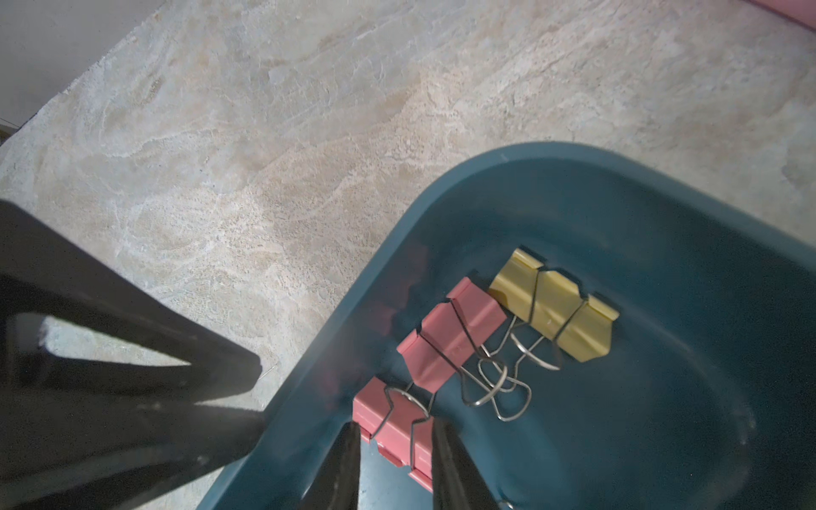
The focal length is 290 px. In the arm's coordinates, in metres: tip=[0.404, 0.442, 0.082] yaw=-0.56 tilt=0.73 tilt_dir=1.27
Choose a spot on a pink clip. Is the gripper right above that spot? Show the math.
Pink clip: pixel (372, 408)
Where the gripper would land: (420, 403)
Gap right in the image ~ -0.021 m
Gap up in the image ~ -0.002 m
Image right, in the arm's axes = (cos(yaw), sin(yaw)) = (cos(-0.56), sin(-0.56)) = (0.847, -0.531)
Image up, in the arm's axes = (-sin(yaw), cos(yaw)) = (0.531, 0.847)
Move = gap right * image right + gap up * image up = -0.021 * (0.847, -0.531) + (-0.002) * (0.531, 0.847) = (-0.019, 0.009) m
Target = tip + move = (0.404, 0.442) + (-0.019, 0.009) = (0.385, 0.451) m
Length of the move = sqrt((-0.019)**2 + 0.009**2) = 0.021 m
Lined up (within 0.02 m)? 0.021 >= 0.02, so no
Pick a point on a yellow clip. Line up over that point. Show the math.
Yellow clip: pixel (511, 289)
Where the gripper would land: (420, 403)
Gap right in the image ~ 0.045 m
Gap up in the image ~ 0.049 m
Image right, in the arm's axes = (cos(yaw), sin(yaw)) = (cos(-0.56), sin(-0.56)) = (0.847, -0.531)
Image up, in the arm's axes = (-sin(yaw), cos(yaw)) = (0.531, 0.847)
Move = gap right * image right + gap up * image up = 0.045 * (0.847, -0.531) + 0.049 * (0.531, 0.847) = (0.064, 0.018) m
Target = tip + move = (0.404, 0.442) + (0.064, 0.018) = (0.468, 0.460) m
Length of the move = sqrt(0.064**2 + 0.018**2) = 0.066 m
Lined up to begin with (within 0.02 m)? 0.066 >= 0.02, so no
